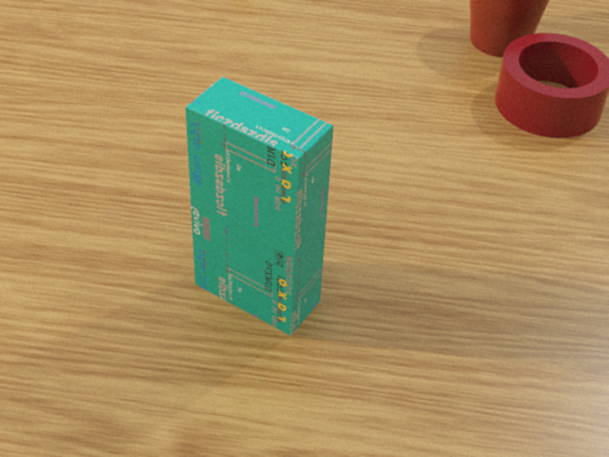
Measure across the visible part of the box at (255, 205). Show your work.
True size ≈ 10.1 cm
Edge pixels: (191, 201), (326, 211)
Apparent size = √((326 − 191)² + (211 − 201)²) = 135 px
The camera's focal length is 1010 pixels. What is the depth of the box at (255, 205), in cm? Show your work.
Distance = focal length × true size / apparent size = 1010 × 10.1 / 135 = 75.6 cm
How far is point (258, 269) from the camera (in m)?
0.749
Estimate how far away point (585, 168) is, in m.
0.932
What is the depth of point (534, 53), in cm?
99.7
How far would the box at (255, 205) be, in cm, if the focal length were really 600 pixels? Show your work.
Distance = focal length × true size / apparent size = 600 × 10.1 / 135 = 44.9 cm
